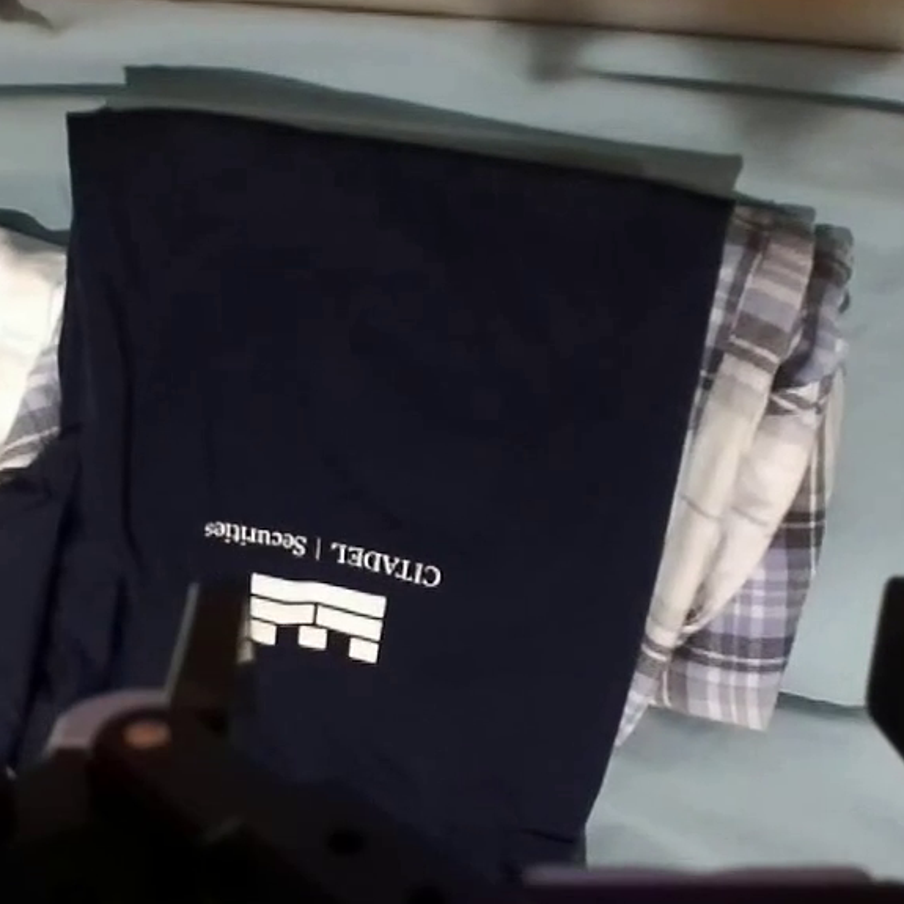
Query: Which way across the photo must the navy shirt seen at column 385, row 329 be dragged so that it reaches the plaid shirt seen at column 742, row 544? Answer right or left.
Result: right
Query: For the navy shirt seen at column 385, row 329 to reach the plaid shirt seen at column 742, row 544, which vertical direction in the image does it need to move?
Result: down
